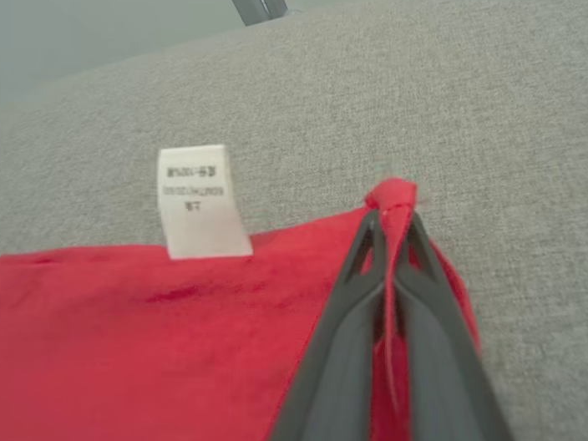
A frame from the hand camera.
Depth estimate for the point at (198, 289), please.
14.5 centimeters
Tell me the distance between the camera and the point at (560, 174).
12.2 centimeters
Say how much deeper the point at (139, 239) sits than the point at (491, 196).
5.1 centimeters
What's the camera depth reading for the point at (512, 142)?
13.7 centimeters
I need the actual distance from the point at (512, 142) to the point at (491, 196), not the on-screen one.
2.7 centimeters
